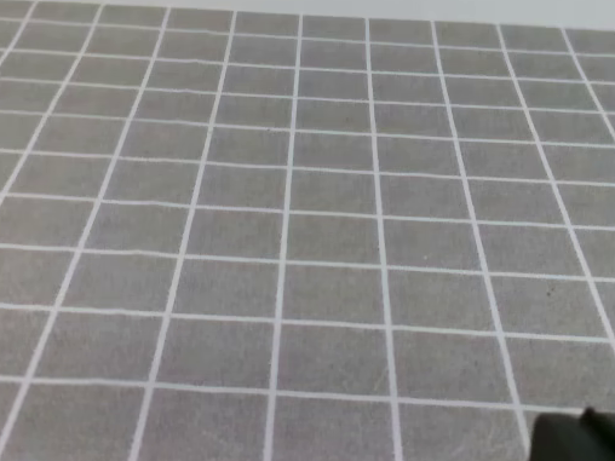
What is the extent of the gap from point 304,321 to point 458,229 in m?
0.121

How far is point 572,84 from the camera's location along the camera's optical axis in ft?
1.912

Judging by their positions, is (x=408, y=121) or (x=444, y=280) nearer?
(x=444, y=280)

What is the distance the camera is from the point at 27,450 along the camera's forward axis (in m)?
0.299

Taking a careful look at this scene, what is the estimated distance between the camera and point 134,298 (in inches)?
14.68

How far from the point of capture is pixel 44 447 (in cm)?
30.1

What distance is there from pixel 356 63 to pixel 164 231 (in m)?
0.250

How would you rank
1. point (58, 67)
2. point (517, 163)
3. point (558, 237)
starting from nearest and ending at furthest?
point (558, 237) < point (517, 163) < point (58, 67)

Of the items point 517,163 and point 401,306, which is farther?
point 517,163

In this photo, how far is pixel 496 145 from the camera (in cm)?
50.8

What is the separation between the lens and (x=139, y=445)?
0.304m

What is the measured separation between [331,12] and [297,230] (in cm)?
29.7

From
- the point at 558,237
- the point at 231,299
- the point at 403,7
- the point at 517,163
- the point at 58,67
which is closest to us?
the point at 231,299

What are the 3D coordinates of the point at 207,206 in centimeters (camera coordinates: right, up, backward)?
(-5.9, 1.4, -43.7)

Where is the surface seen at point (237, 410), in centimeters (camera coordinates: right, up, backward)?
(-3.1, -8.0, -32.1)

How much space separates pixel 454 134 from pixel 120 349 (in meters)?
0.283

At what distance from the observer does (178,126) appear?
19.84 inches

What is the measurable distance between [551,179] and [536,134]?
54 millimetres

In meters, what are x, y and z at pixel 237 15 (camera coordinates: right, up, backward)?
(-0.060, 0.184, -0.644)

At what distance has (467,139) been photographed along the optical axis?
513 millimetres

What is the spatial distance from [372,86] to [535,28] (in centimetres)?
18.2

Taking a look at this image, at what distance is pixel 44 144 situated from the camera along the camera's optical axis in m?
0.476

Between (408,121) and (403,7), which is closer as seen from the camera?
(408,121)
